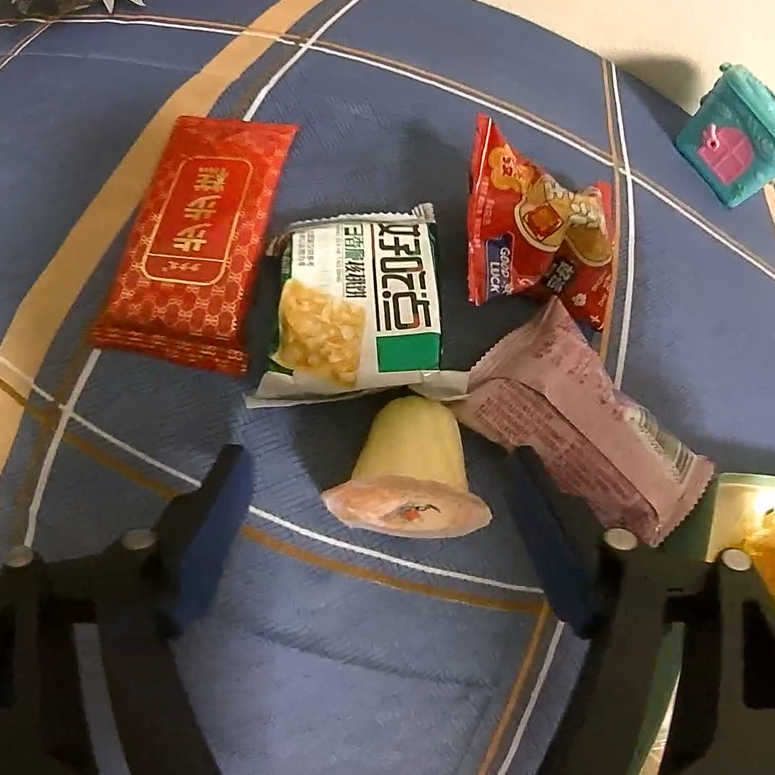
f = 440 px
Q1. Would a robot be mistaken if it reported that the pink packet seen at (576, 428) appears right of the pale yellow jelly cup seen at (411, 474) in the camera image? Answer in JSON.
A1. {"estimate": "no"}

Q2. After mirroring the image left-to-right, is the red candy wrapper seen at (541, 236) on the right or left side? Answer in JSON.
A2. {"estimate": "left"}

Q3. With zero at the image's left edge, would a horizontal ruler reading at the pale yellow jelly cup seen at (411, 474) exceed one at the pink packet seen at (576, 428)? Answer in JSON.
A3. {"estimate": "no"}

Q4. Which side of the red candy wrapper seen at (541, 236) would you tap to send it toward the middle of the picture, right or left? Answer in JSON.
A4. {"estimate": "right"}

